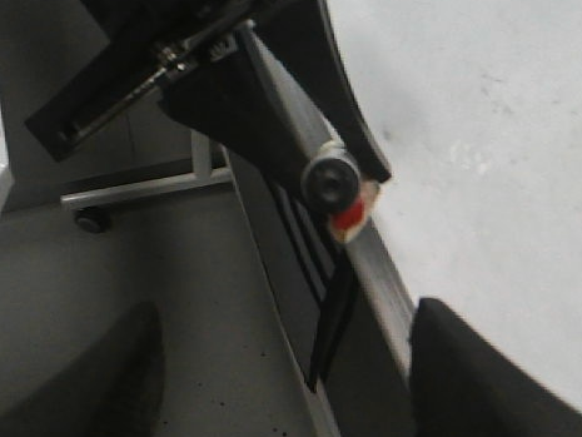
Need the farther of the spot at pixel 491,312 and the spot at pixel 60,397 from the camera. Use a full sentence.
Out of the spot at pixel 491,312 and the spot at pixel 60,397, the one further from the camera is the spot at pixel 491,312.

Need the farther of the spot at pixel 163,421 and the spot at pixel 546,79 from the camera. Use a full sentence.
Out of the spot at pixel 163,421 and the spot at pixel 546,79, the one further from the camera is the spot at pixel 163,421.

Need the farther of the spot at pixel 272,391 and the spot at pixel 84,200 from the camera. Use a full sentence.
Out of the spot at pixel 272,391 and the spot at pixel 84,200, the one further from the camera is the spot at pixel 84,200.

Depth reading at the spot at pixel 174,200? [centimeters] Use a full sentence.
The z-distance from the camera to the spot at pixel 174,200 is 135.7 centimetres.

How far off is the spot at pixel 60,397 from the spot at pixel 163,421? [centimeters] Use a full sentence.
The distance from the spot at pixel 163,421 to the spot at pixel 60,397 is 119.2 centimetres.

